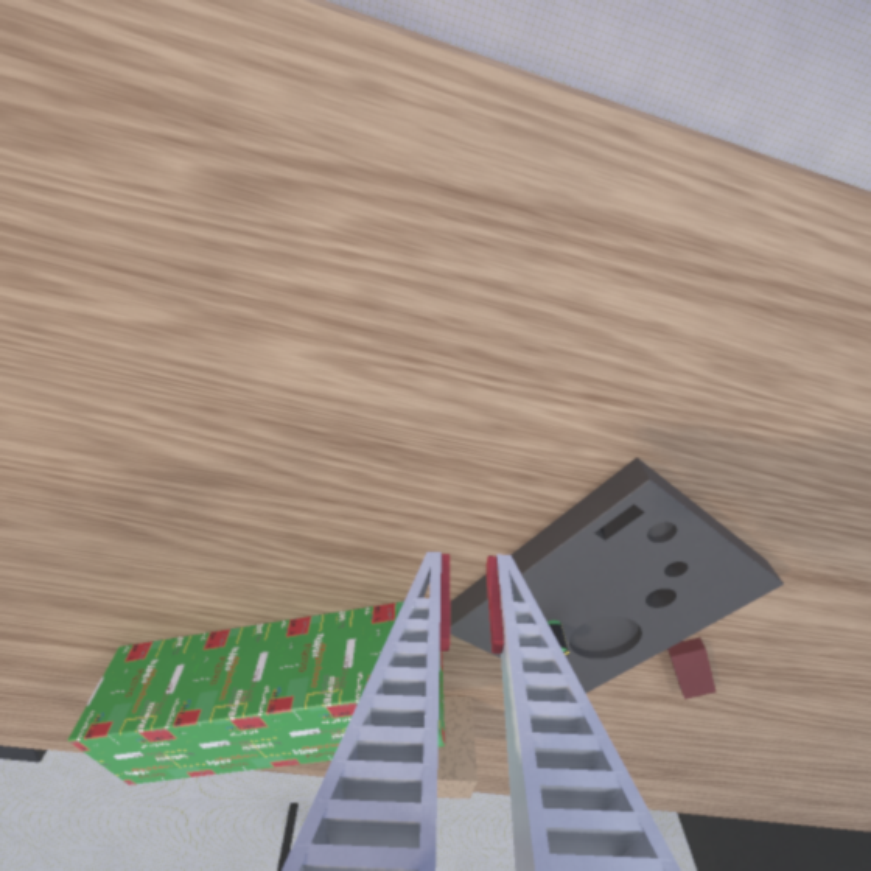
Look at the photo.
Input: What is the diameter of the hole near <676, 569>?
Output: 13 millimetres.
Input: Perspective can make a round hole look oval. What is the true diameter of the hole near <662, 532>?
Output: 16 millimetres.
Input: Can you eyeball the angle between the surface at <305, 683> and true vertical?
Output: 0°.
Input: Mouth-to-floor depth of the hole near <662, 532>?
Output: 5 millimetres.
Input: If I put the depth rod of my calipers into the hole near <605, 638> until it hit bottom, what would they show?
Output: 6 millimetres.
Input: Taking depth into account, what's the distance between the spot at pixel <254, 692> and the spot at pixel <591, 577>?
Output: 207 millimetres.
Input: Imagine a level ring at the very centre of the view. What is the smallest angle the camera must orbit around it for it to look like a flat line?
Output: 55°.
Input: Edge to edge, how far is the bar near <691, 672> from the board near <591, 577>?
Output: 26 millimetres.
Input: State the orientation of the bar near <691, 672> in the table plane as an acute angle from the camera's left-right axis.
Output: 66°.
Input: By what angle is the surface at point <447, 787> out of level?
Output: 2°.
